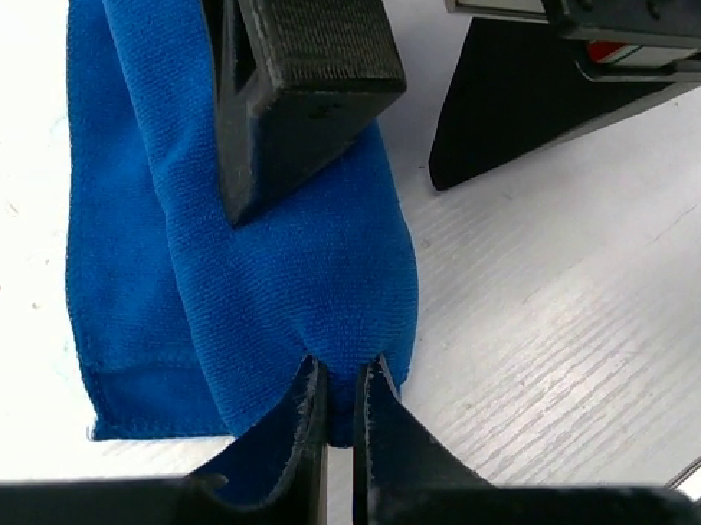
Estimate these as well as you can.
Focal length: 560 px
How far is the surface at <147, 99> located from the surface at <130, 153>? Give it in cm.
around 4.4 cm
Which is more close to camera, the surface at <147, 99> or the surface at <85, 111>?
the surface at <147, 99>
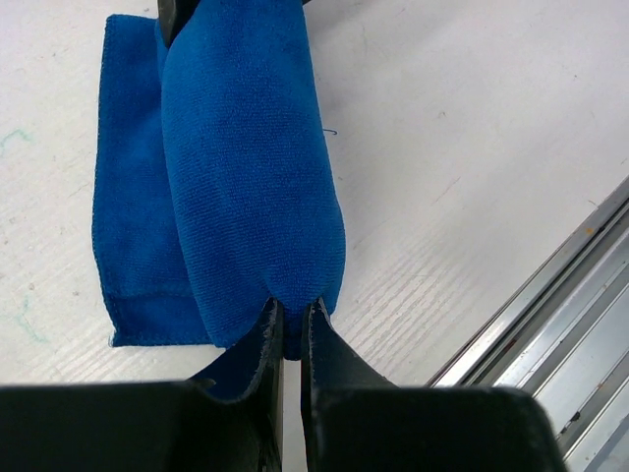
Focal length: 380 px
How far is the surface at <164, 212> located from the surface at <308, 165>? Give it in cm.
around 8.4 cm
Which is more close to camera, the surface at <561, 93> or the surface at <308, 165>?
the surface at <308, 165>
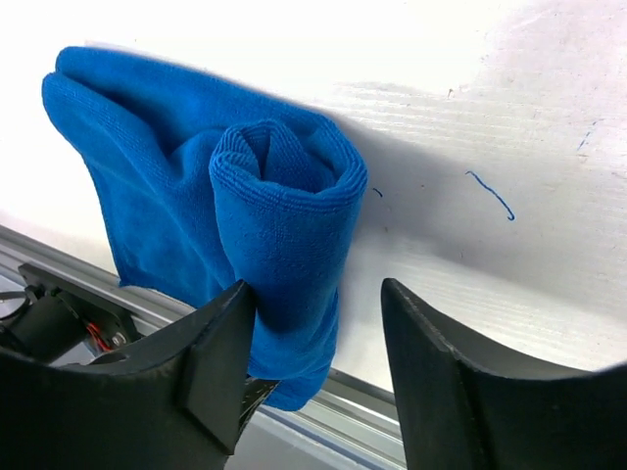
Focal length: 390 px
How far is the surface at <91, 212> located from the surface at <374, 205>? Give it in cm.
around 24.4 cm
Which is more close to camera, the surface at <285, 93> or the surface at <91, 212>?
the surface at <285, 93>
